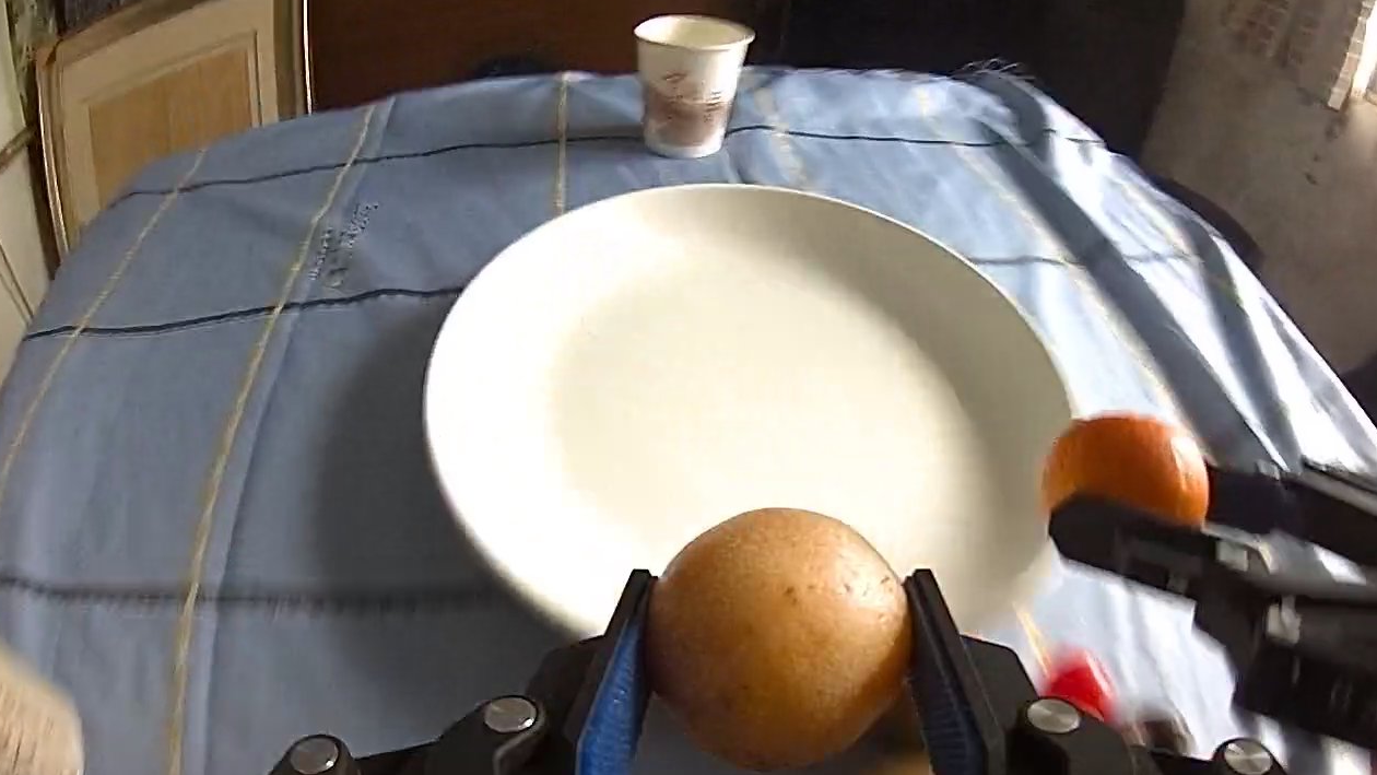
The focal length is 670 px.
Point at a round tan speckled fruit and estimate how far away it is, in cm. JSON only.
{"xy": [780, 637], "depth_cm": 9.4}
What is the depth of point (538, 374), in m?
0.263
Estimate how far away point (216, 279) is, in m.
0.281
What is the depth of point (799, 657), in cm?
9.4
